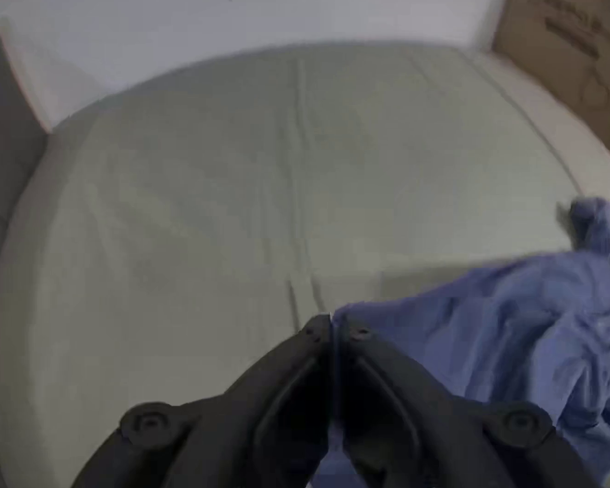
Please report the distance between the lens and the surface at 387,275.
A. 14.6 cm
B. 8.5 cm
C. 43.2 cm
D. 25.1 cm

D

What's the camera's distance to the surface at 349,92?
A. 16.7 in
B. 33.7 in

A

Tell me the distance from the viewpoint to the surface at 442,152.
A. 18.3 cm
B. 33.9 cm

B

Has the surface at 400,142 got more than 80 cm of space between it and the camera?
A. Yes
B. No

B

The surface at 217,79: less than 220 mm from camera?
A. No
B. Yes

A

